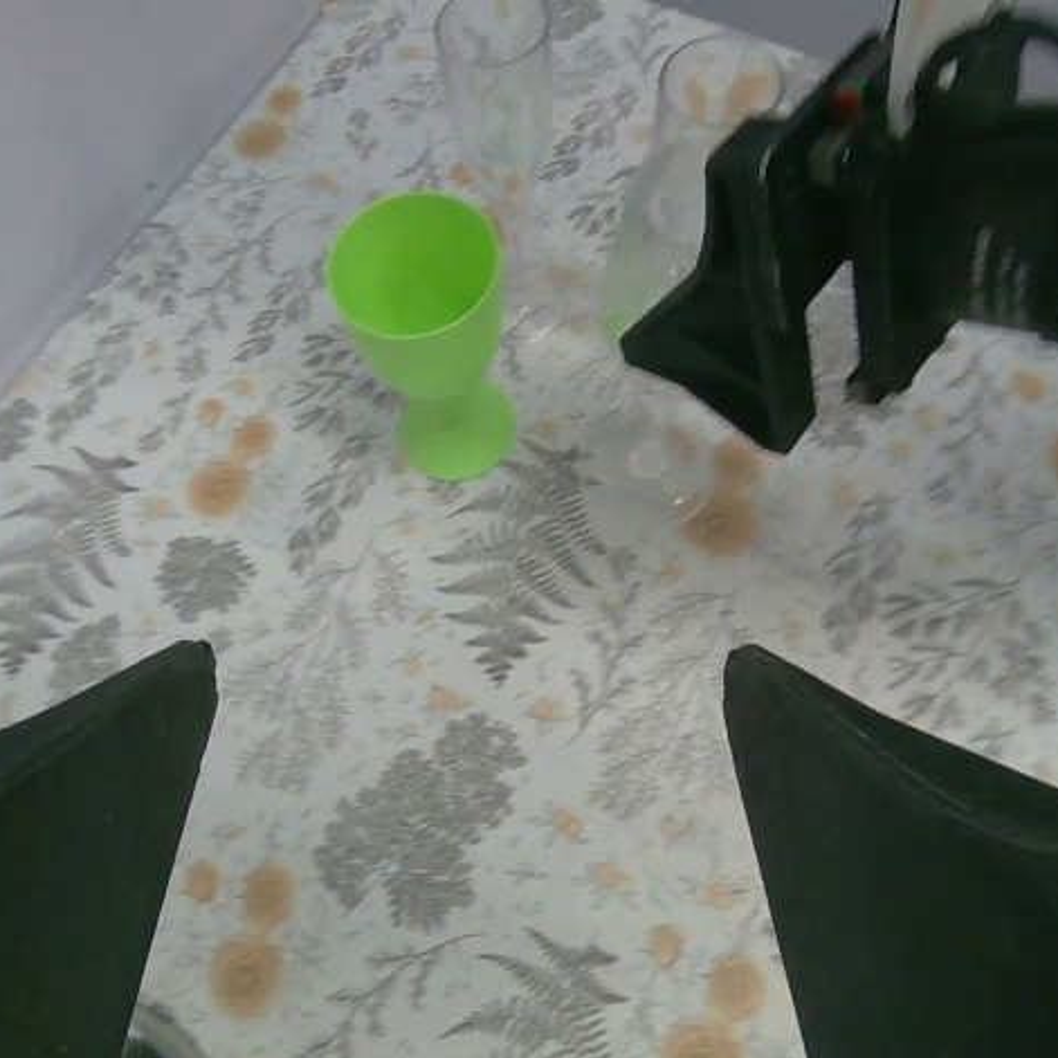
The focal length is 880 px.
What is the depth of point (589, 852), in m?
0.47
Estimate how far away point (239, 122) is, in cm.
67.5
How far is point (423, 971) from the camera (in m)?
0.46
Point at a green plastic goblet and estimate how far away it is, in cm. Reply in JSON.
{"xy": [414, 268], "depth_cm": 45.6}
